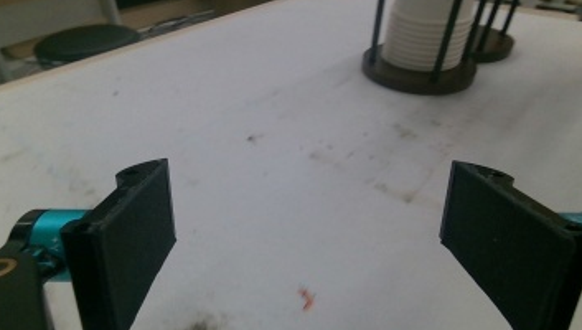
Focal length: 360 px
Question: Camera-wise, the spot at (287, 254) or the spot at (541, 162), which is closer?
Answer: the spot at (287, 254)

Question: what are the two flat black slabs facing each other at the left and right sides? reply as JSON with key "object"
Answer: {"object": "gripper jaws"}

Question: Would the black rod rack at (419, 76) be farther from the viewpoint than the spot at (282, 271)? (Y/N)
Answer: Y

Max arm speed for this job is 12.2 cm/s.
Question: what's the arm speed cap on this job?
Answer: The arm speed is capped at 12.2 cm/s.

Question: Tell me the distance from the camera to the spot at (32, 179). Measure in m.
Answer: 0.224 m

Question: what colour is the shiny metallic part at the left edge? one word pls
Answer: Teal

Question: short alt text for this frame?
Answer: Open gripper over a stained white tabletop

